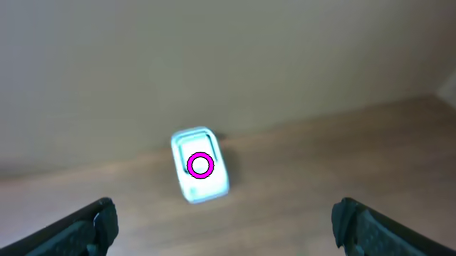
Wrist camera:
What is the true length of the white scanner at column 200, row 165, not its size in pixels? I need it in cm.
I'd guess 15.3 centimetres.

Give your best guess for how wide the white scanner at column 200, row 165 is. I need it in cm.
Somewhere near 9.4 centimetres.

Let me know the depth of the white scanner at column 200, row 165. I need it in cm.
About 45.9 centimetres from the camera.

